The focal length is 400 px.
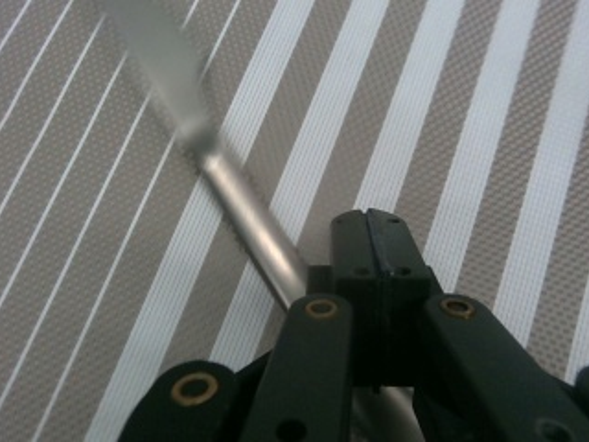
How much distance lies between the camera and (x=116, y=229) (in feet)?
0.385

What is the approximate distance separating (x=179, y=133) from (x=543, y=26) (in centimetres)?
11.7

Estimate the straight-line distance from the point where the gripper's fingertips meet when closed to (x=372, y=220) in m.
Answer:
0.018

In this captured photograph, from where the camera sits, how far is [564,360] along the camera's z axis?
0.328 feet

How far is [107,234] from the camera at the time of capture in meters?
0.117

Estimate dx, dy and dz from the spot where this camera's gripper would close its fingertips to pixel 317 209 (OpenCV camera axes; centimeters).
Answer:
(-1.1, -1.0, 0.1)

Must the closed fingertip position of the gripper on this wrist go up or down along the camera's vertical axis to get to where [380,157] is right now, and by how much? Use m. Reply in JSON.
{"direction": "up", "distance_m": 0.025}

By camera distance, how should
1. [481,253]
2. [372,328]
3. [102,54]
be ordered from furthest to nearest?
[102,54]
[481,253]
[372,328]

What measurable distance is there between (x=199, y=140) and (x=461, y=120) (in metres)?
0.077

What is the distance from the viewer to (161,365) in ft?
0.357

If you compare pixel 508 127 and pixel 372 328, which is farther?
pixel 508 127

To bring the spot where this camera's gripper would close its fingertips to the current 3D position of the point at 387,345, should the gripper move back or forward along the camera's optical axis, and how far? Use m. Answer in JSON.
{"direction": "back", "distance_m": 0.036}

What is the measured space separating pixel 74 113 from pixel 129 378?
3.11 inches

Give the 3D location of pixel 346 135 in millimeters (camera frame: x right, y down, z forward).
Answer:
(16, -25, 117)

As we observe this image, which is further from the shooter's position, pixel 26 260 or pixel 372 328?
pixel 26 260

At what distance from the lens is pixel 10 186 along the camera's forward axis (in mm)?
123

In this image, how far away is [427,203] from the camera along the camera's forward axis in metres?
0.110

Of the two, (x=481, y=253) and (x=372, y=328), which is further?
(x=481, y=253)

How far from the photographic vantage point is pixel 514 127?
0.113 metres

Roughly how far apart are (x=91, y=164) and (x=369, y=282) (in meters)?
0.092

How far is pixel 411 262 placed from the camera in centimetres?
7.7

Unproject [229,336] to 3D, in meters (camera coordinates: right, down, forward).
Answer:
(-0.017, 0.031, 0.109)

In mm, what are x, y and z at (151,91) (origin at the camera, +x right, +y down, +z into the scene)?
(-43, -39, 125)

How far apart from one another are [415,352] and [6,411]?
0.350ft

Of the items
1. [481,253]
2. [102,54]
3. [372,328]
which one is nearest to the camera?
[372,328]

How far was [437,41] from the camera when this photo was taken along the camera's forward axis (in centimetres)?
12.1

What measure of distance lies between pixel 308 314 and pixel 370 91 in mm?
77
